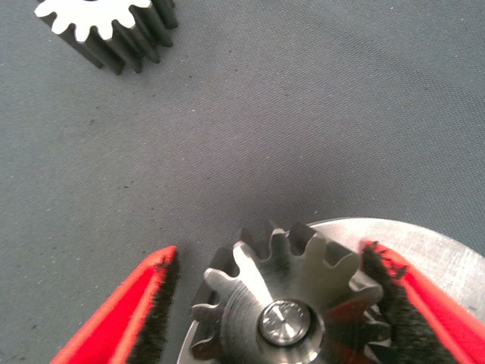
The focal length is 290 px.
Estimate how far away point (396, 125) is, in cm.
11.0
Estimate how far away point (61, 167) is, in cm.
11.4
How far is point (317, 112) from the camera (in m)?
0.111
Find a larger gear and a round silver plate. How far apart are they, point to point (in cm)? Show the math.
Larger gear: pixel (303, 274), depth: about 7.2 cm
Round silver plate: pixel (432, 246), depth: about 10.1 cm
Difference across the image: about 5.1 cm
Depth difference = 10.1 - 7.2 = 2.9 cm
Distance = sqrt(difference across the image^2 + depth difference^2) = sqrt(5.1^2 + 2.9^2) = 5.9 cm
